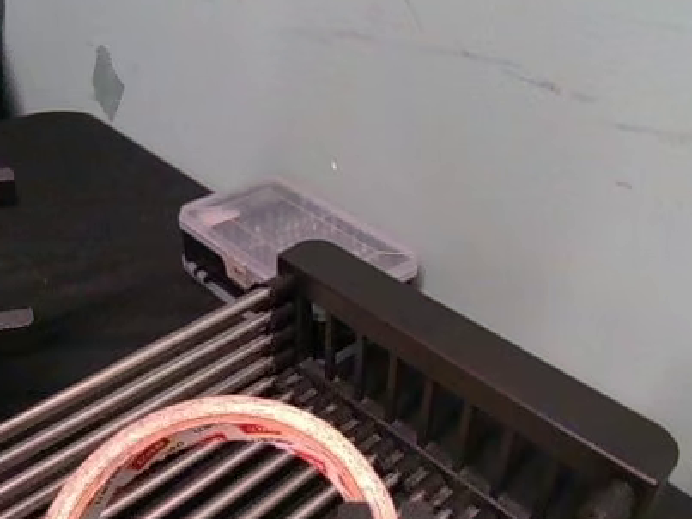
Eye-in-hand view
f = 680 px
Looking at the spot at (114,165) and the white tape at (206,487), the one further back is the spot at (114,165).
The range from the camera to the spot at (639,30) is 29.1 cm.
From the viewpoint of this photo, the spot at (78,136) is 72.0 cm away.
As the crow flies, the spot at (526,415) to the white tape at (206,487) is 15.9 cm.
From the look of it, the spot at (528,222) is 36.9 cm from the camera.
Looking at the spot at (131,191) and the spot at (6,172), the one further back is the spot at (131,191).
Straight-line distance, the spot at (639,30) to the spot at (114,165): 50.6 cm.
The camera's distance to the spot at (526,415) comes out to 27.0 cm.
